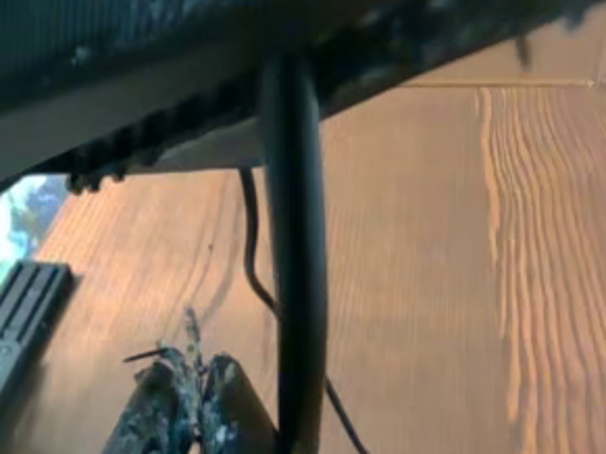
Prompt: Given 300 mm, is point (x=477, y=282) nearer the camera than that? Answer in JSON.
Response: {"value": false}

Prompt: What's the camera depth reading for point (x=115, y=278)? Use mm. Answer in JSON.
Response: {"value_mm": 658}

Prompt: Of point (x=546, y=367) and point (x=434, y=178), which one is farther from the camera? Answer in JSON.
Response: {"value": "point (x=434, y=178)"}

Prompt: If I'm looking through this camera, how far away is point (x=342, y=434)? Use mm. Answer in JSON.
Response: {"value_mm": 525}

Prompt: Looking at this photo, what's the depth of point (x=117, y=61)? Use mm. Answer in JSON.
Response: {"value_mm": 39}

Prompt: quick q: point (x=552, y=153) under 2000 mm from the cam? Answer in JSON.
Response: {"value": true}

